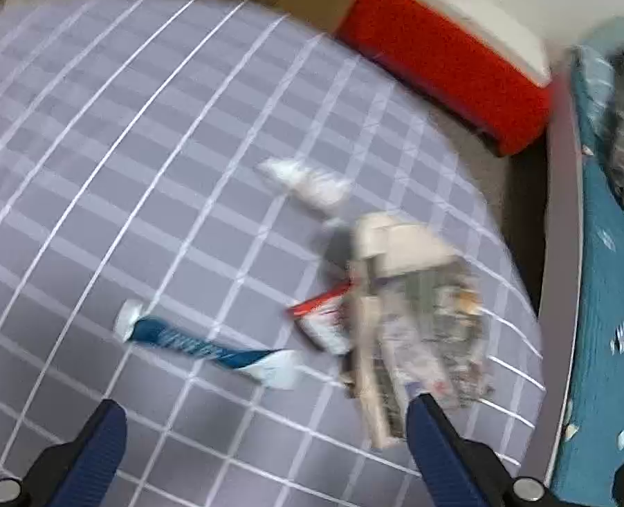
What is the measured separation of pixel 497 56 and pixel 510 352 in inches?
47.31

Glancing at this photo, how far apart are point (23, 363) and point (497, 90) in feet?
4.808

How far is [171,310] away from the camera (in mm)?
233

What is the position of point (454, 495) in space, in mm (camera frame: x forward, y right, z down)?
(80, 33, 53)

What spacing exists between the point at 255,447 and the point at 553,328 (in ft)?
2.924

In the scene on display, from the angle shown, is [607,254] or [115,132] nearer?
[115,132]

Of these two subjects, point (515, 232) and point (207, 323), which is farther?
point (515, 232)

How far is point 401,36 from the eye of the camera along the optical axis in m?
1.237

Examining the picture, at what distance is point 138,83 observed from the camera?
280 mm

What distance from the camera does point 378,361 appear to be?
25.1cm

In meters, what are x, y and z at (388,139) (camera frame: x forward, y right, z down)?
(0.341, 0.064, -0.095)

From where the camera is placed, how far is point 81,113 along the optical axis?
0.841ft

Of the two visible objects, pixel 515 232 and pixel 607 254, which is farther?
pixel 515 232

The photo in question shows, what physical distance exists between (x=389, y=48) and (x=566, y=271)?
88.4 cm

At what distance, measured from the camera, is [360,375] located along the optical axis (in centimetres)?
24.7

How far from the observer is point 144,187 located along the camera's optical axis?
0.254 m

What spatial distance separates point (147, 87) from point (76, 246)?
133 mm

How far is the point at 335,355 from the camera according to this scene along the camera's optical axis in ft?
0.845

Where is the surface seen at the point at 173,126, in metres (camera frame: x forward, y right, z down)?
(0.277, -0.094, -0.090)

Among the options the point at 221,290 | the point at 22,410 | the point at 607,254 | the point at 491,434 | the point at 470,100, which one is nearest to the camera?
the point at 22,410

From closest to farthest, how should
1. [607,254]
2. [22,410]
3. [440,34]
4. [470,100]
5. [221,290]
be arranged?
[22,410] → [221,290] → [607,254] → [440,34] → [470,100]

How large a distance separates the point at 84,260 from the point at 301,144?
17.2cm

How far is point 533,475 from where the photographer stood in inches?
26.89
